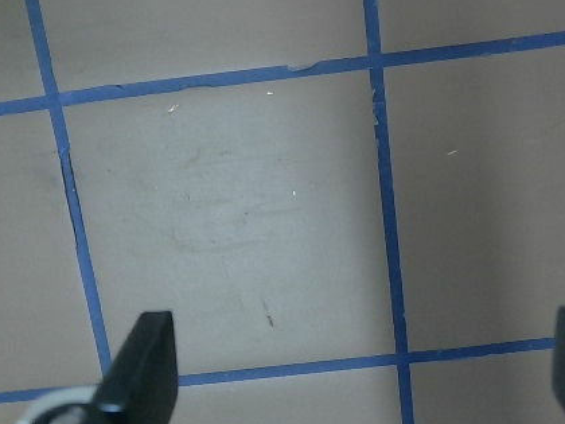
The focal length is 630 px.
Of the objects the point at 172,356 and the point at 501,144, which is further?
the point at 501,144

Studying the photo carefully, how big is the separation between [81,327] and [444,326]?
0.290 metres

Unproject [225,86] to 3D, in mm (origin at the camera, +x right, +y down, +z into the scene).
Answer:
(-42, -92, 459)

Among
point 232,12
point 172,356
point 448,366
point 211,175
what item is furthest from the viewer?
point 448,366

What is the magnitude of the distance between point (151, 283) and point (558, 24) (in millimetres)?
362

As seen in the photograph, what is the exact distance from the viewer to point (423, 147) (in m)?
0.462

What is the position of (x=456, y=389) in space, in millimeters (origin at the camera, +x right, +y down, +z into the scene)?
(142, 145, 517)

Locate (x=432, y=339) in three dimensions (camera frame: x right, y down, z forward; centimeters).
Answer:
(12.0, 10.2, 50.6)

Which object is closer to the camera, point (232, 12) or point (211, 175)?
point (232, 12)

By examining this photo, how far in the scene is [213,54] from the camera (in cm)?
45.3

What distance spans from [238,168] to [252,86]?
0.063 metres

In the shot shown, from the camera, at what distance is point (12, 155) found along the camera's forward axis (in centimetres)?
48.4

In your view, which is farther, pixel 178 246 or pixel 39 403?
pixel 39 403

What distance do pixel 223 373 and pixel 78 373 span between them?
11.9 cm

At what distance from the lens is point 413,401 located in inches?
20.59

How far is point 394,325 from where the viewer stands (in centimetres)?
50.4

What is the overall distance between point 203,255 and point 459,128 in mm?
218

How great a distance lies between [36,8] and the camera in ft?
1.483

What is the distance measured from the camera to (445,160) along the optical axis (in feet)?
1.522

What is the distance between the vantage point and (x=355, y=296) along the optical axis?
1.639 ft

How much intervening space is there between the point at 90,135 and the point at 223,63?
114 mm

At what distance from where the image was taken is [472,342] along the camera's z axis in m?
0.505

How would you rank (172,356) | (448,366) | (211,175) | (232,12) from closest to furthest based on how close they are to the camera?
(172,356), (232,12), (211,175), (448,366)
